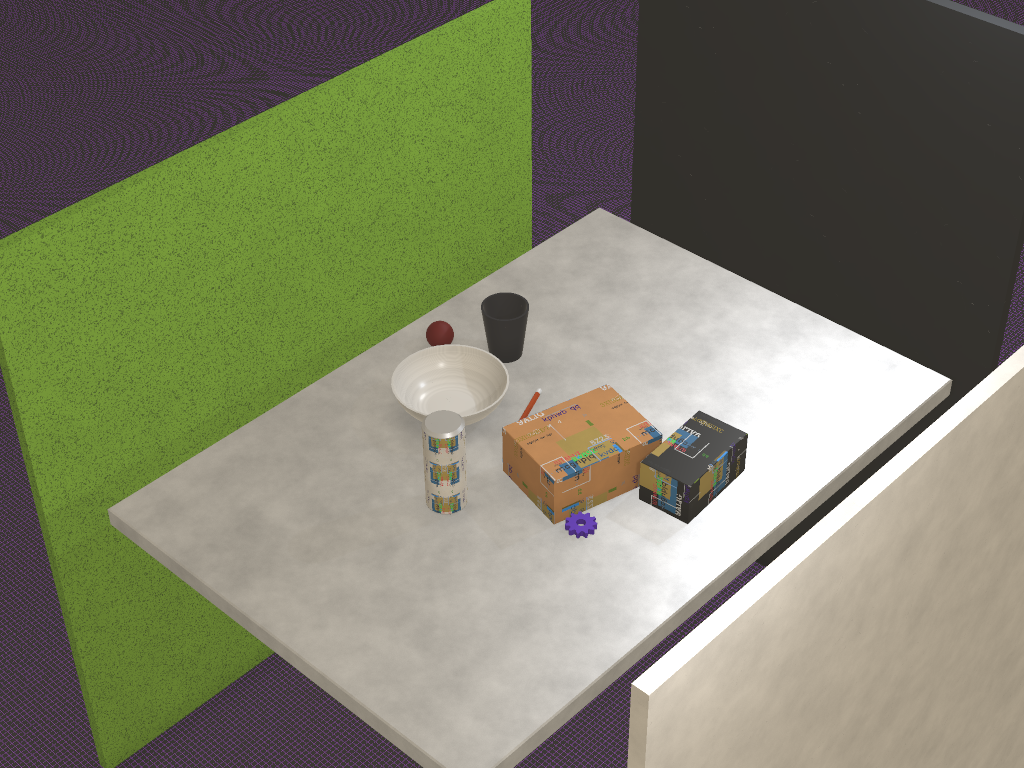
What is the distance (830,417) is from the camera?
2.315 meters

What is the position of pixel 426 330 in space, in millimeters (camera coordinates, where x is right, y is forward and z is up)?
(-121, 2432, 75)

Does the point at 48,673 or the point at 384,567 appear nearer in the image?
the point at 384,567

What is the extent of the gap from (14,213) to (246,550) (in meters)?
2.045

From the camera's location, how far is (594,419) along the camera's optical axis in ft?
7.220

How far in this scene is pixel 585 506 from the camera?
2172 mm

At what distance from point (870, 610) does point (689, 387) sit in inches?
24.19

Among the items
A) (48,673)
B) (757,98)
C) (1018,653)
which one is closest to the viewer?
(1018,653)

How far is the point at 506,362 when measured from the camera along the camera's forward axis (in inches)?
95.05

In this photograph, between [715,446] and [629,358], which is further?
[629,358]

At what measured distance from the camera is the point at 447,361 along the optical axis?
237.4 centimetres

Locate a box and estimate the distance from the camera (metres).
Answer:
(578, 452), 2.151 metres

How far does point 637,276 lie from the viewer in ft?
8.448

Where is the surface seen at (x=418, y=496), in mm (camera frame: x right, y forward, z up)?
(-119, 2202, -144)

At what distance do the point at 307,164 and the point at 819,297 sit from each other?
796 mm

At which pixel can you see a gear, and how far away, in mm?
[583,529], 2139 mm

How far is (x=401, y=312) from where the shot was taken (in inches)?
107.19

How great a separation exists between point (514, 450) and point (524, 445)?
25 mm

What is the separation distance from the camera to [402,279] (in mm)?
2688
